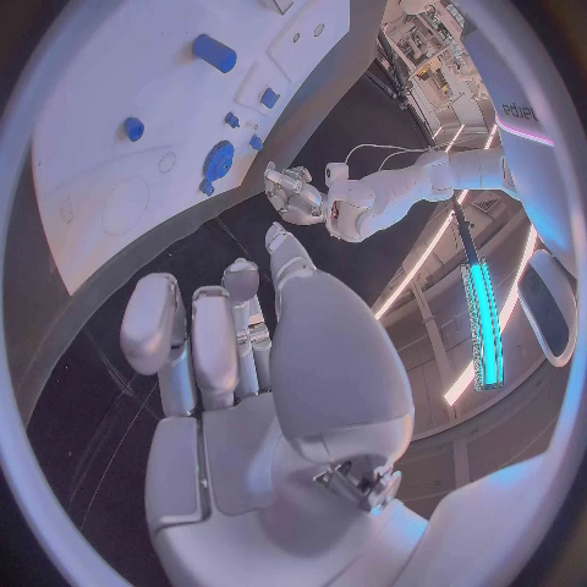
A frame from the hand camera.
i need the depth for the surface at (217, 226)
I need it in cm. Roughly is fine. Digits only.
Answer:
80
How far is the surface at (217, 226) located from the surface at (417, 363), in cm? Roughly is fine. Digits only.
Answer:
325
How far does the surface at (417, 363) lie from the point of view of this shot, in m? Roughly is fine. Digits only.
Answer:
2.24
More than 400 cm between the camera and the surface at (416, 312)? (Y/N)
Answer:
N
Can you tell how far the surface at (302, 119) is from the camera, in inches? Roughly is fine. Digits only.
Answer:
15
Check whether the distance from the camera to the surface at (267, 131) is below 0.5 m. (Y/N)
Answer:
Y
